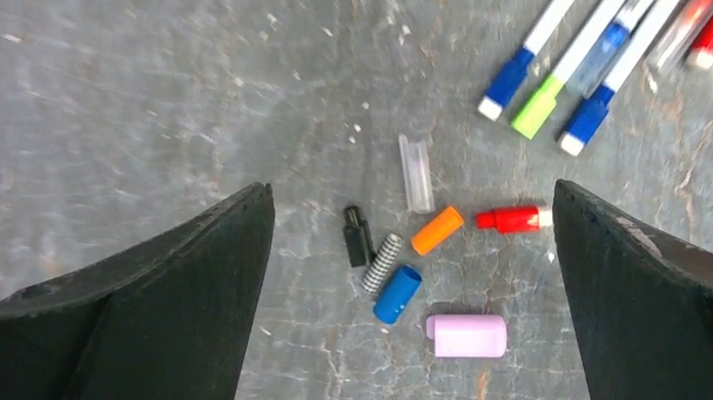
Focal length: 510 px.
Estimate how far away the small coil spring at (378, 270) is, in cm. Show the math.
Actual size ≈ 3.7 cm
Edge pixels: (366, 292), (398, 236)
Size in pixels = √((398 − 366)² + (292 − 236)²) = 64 px
Depth = focal length × actual size / size in pixels = 510 × 3.7 / 64 = 29.5 cm
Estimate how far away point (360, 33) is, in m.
0.281
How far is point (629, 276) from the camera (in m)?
0.095
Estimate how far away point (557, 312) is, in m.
0.293
